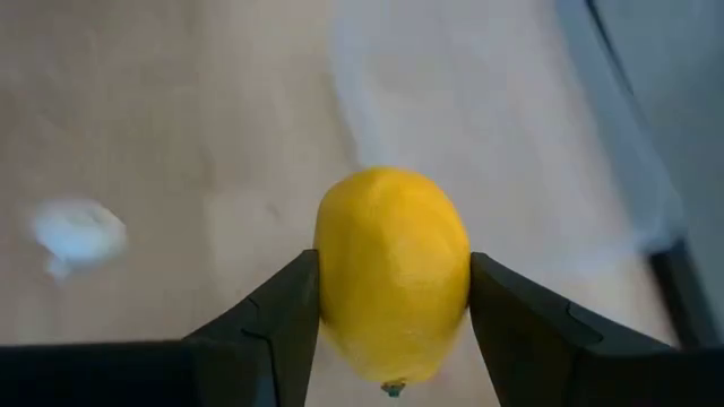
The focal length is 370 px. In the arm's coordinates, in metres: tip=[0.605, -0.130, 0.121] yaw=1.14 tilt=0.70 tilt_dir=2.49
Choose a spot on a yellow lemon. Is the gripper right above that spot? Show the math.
Yellow lemon: at (393, 271)
Where the gripper would land: (400, 268)
Gap right in the picture ≈ -0.006 m
Gap up in the picture ≈ -0.003 m
Picture right, in the arm's axes = (cos(yaw), sin(yaw)) = (cos(1.14), sin(1.14)) = (0.418, 0.909)
Picture up, in the arm's axes = (-sin(yaw), cos(yaw)) = (-0.909, 0.418)
Move = gap right × picture right + gap up × picture up = -0.006 × (0.418, 0.909) + (-0.003) × (-0.909, 0.418) = (0.000, -0.007) m
Goal = tip + move = (0.605, -0.130) + (0.000, -0.007) = (0.605, -0.137) m
Distance to move = √(0.000² + (-0.007)²) = 0.007 m
Lined up (within 0.02 m)? 0.007 < 0.02, so yes
